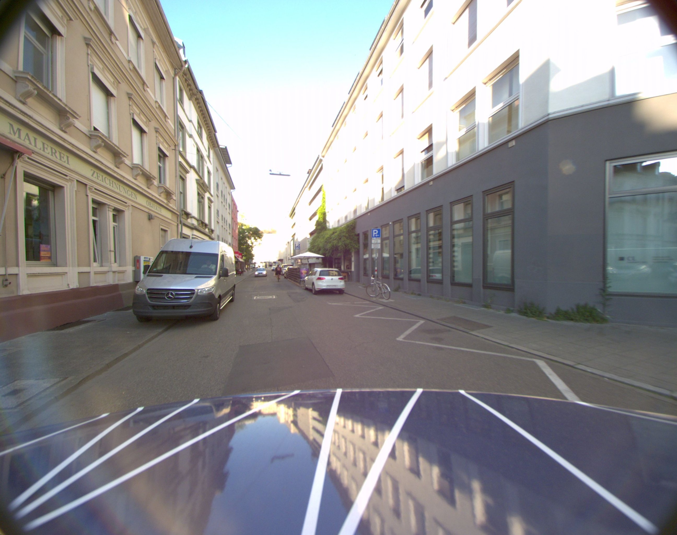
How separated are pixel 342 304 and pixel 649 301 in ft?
27.7

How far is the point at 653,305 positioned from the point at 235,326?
33.4 feet

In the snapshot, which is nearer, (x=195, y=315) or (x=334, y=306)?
(x=195, y=315)

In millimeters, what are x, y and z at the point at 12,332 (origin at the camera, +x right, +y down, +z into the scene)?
(-6607, 1260, 4796)

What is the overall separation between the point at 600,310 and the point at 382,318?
5.22 meters

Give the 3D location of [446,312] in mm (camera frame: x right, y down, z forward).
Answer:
(3582, 1431, 7979)

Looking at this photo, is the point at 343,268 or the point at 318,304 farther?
the point at 343,268

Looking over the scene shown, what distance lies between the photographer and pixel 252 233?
62.0 meters

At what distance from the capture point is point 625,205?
18.3 feet

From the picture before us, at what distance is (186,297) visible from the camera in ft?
20.6

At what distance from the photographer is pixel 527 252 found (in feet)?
21.4

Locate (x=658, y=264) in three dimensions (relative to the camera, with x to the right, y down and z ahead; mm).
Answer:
(7287, -123, 5429)

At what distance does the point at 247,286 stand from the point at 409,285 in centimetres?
1359

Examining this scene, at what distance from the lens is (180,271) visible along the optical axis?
8.07 meters

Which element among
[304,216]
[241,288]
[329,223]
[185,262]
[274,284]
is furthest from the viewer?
[304,216]

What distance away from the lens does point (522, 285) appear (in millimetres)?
6615

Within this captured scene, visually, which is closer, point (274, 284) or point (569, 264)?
point (569, 264)

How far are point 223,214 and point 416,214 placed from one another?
26828mm

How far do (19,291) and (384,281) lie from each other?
13453 millimetres

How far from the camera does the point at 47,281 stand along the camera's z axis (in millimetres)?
5890

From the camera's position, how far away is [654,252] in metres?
5.47

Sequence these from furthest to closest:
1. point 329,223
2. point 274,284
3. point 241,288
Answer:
point 329,223
point 274,284
point 241,288

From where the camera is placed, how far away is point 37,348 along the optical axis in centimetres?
475
